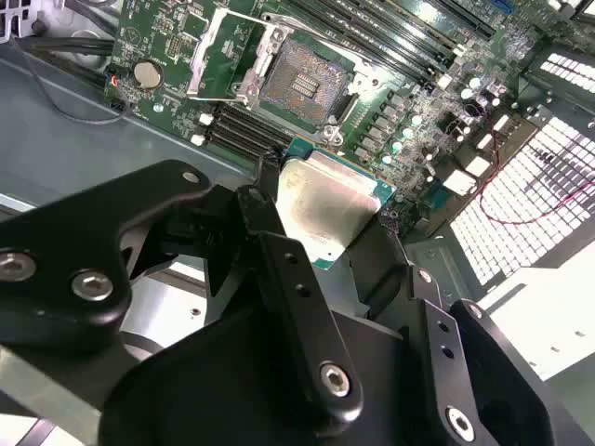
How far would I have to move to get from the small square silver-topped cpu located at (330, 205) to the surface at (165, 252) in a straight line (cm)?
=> 6.5 centimetres.
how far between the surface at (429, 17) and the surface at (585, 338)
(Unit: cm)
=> 50.2 centimetres.
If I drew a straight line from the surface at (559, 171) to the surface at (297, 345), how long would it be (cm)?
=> 25.1 centimetres.
